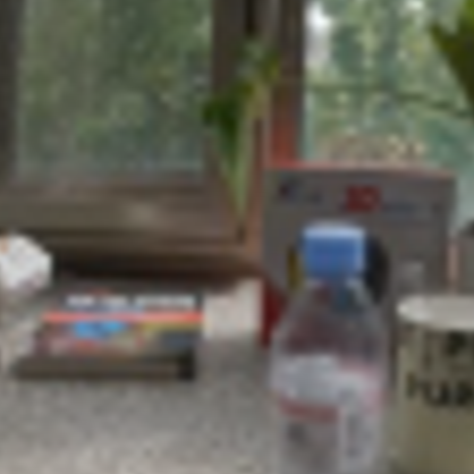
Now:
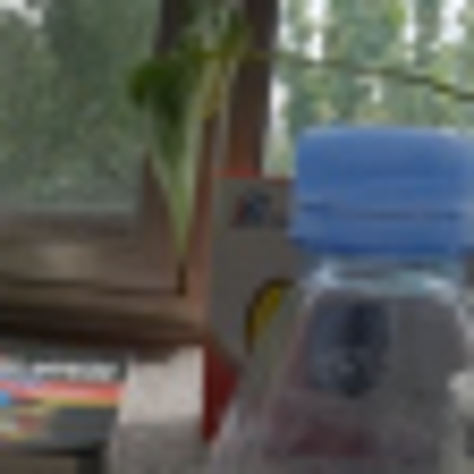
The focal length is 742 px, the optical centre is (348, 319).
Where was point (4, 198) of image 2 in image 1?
[96, 170]
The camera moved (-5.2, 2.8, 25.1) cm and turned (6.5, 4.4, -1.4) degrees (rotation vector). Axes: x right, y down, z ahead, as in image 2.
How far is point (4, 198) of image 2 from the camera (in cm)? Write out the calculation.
Match in image 1: (96, 170)
Lens distortion: too large to triangulate
Depth ≈ 84.1 cm
